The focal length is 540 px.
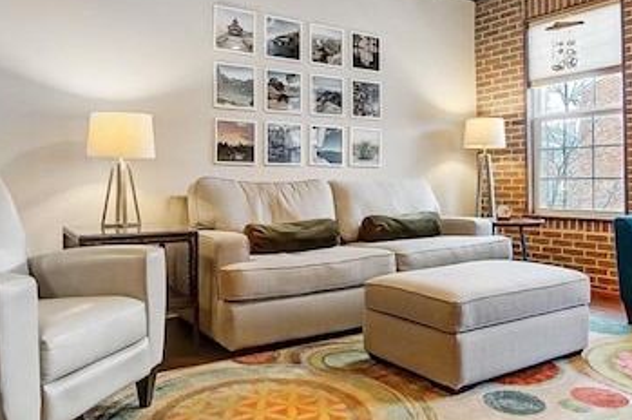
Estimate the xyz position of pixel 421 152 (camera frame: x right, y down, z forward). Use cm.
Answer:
(92, -51, 465)

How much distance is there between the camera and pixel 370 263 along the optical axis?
3.07m

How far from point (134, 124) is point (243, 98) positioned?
99cm

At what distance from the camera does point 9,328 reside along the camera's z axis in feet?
4.91

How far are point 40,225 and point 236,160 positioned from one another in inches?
49.8

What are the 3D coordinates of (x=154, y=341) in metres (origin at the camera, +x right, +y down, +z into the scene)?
(-0.62, 0.50, 2.12)

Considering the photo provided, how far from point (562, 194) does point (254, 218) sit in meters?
2.63

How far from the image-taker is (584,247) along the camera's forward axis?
13.7 ft

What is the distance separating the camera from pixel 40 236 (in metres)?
3.13

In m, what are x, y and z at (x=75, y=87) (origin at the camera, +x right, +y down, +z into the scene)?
(-1.42, -0.73, 3.18)

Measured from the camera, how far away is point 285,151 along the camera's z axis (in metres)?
3.94

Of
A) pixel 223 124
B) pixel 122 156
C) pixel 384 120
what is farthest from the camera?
pixel 384 120

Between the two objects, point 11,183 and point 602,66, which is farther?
point 602,66

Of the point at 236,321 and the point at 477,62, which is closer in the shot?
the point at 236,321

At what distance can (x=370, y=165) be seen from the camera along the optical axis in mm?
4371

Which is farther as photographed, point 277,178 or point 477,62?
point 477,62

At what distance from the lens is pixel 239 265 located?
2.76 m

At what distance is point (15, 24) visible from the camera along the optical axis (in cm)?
298

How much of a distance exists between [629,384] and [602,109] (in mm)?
2524

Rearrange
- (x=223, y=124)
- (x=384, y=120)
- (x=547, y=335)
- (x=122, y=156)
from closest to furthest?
(x=547, y=335), (x=122, y=156), (x=223, y=124), (x=384, y=120)

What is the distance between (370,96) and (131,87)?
188cm

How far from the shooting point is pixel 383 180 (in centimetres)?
408

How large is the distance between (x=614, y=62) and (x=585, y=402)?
2914mm
